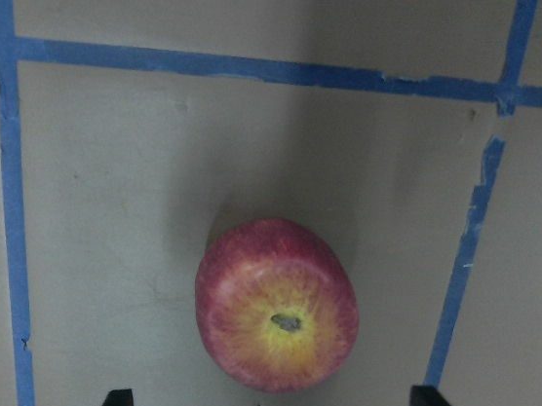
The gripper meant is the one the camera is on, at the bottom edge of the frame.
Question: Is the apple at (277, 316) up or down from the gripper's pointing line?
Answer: up

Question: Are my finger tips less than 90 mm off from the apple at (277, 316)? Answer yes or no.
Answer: yes

